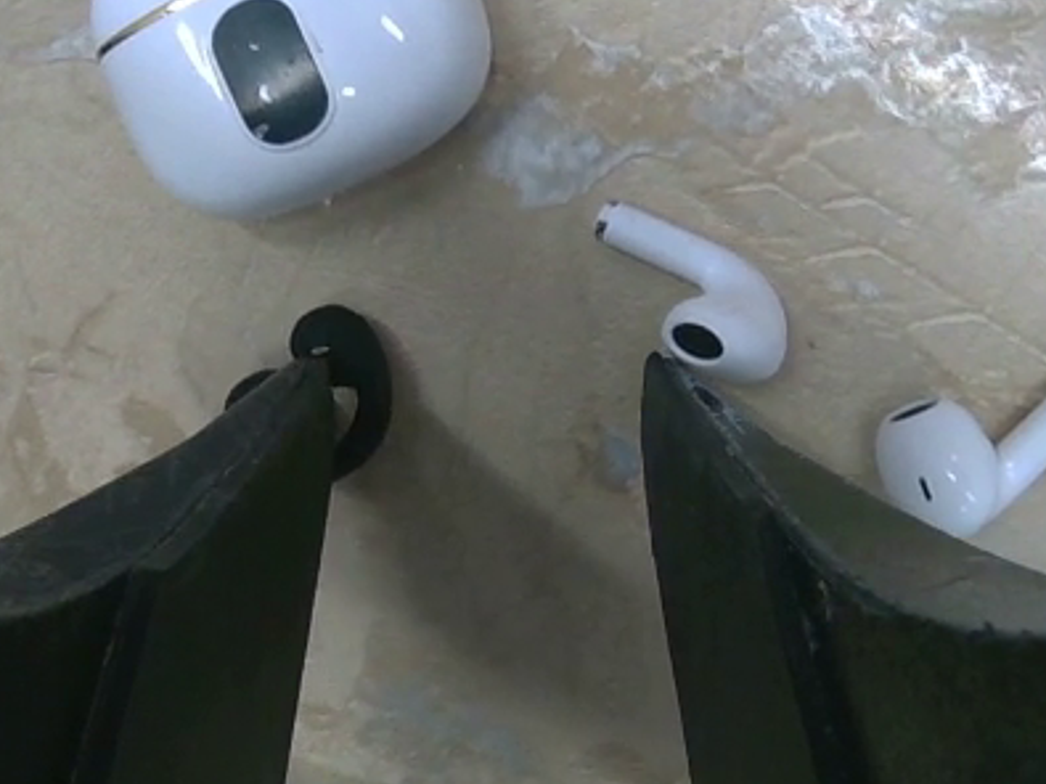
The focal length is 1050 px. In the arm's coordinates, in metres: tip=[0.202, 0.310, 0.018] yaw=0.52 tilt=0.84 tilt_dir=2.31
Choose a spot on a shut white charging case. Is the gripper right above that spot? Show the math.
Shut white charging case: at (292, 19)
Going straight down, the gripper lands at: (495, 373)
Gap right in the picture ≈ -0.020 m
Gap up in the picture ≈ 0.050 m
Picture right, in the arm's axes = (cos(yaw), sin(yaw)) = (cos(0.52), sin(0.52)) = (0.868, 0.497)
Picture up, in the arm's axes = (-sin(yaw), cos(yaw)) = (-0.497, 0.868)
Move = gap right × picture right + gap up × picture up = -0.020 × (0.868, 0.497) + 0.050 × (-0.497, 0.868) = (-0.042, 0.033) m
New position = tip + move = (0.202, 0.310) + (-0.042, 0.033) = (0.160, 0.343) m
Distance to move = √((-0.042)² + 0.033²) = 0.053 m
Lined up (within 0.02 m)? 0.053 ≥ 0.02, so no
